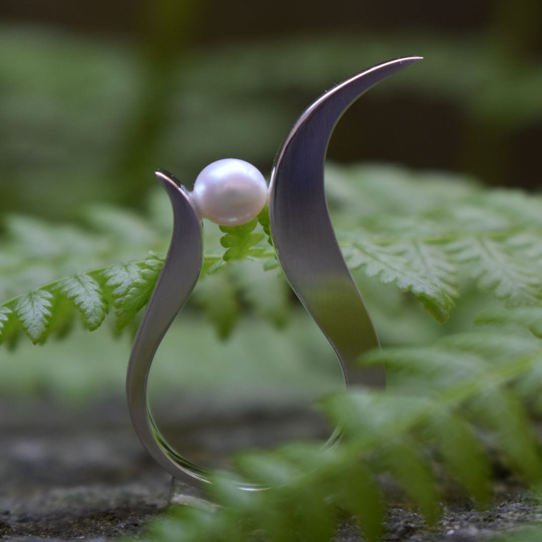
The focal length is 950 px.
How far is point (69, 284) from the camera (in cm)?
8.2
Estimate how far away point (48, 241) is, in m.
0.109
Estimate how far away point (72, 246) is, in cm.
10.9
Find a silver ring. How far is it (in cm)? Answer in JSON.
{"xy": [292, 251], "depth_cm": 8.1}
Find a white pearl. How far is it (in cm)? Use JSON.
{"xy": [230, 191], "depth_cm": 8.0}
